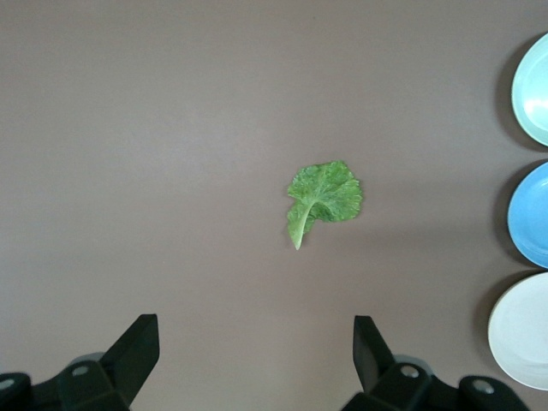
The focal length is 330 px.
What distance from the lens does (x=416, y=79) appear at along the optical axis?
57.1 cm

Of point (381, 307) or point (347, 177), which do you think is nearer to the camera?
point (347, 177)

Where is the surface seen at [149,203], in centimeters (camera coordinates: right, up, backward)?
(-24.9, 1.1, -64.8)

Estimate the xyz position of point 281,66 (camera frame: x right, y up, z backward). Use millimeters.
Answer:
(8, 254, -589)

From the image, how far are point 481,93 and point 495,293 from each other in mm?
362

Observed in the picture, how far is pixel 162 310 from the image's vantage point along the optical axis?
67.9 centimetres

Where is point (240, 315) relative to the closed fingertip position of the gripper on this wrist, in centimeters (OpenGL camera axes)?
(-6.3, -15.1, -50.0)

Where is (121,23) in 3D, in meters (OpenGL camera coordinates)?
(-0.285, 0.341, -0.603)

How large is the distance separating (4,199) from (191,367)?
51.8 cm

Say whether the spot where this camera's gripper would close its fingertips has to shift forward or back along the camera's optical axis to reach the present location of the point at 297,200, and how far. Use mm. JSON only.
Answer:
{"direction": "forward", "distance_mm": 454}

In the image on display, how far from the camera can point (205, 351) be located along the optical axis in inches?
26.90

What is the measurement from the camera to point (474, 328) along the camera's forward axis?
62.4cm

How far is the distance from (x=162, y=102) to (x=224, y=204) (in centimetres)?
22.3

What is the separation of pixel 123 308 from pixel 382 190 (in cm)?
57.0

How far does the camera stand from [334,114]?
0.59 m

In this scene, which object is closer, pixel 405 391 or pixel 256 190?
pixel 405 391

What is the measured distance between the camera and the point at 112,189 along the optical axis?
2.135ft

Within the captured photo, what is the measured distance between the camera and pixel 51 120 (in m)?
0.64

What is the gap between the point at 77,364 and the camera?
0.349 feet

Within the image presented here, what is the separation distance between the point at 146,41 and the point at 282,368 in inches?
26.89

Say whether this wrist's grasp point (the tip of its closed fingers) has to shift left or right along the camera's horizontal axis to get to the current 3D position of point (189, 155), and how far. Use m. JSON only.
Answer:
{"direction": "left", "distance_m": 0.154}

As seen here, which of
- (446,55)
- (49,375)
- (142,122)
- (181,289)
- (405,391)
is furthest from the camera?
(49,375)

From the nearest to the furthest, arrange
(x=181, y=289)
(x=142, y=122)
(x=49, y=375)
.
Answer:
(x=142, y=122)
(x=181, y=289)
(x=49, y=375)

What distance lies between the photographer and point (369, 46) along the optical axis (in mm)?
571

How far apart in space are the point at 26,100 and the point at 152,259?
39.4 centimetres

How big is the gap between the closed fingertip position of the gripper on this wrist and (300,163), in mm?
472

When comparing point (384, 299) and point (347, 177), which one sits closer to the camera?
point (347, 177)
